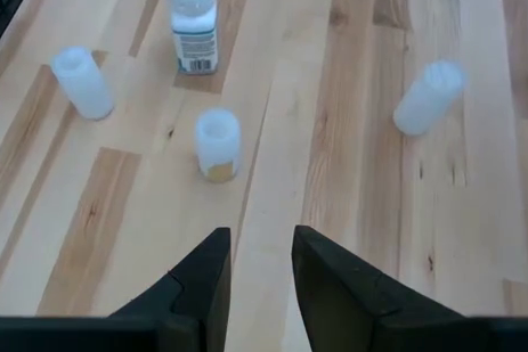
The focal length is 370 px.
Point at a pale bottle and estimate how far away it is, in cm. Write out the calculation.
Location: (82, 83)
Edge pixels: (64, 48), (101, 119)
Span in pixels = √((101 − 64)² + (119 − 48)²) = 80 px
True span ≈ 6.4 cm
Distance = focal length × true span / span in pixels = 370 × 6.4 / 80 = 29.6 cm
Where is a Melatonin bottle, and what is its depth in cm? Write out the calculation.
Location: (191, 18)
Edge pixels: (170, 23), (216, 23)
Span in pixels = 216 − 170 = 46 px
True span ≈ 3.7 cm
Distance = focal length × true span / span in pixels = 370 × 3.7 / 46 = 29.8 cm
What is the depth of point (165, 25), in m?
0.377
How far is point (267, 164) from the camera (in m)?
0.314
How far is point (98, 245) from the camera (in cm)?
28.6
